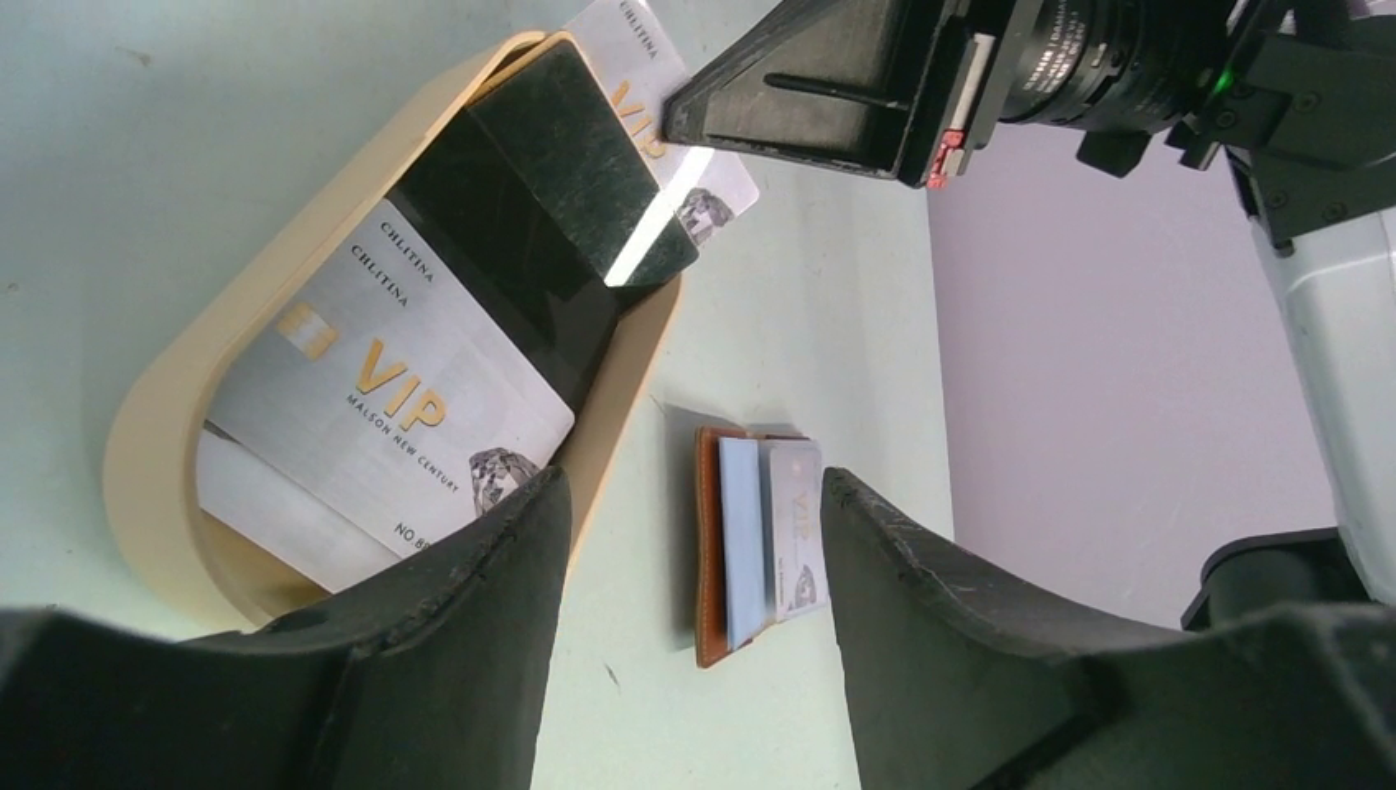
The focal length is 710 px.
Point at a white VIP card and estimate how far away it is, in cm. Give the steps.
Position in the image: (386, 395)
Opposite edges: (312, 496), (484, 309)
Apparent span = sqrt((484 - 312)^2 + (496 - 309)^2) = 254 px
True span: about 6.3 cm
Depth = focal length * true span / apparent span = 710 * 6.3 / 254 = 17.6 cm
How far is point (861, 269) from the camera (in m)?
0.593
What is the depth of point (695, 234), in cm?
25.0
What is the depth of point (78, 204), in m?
0.144
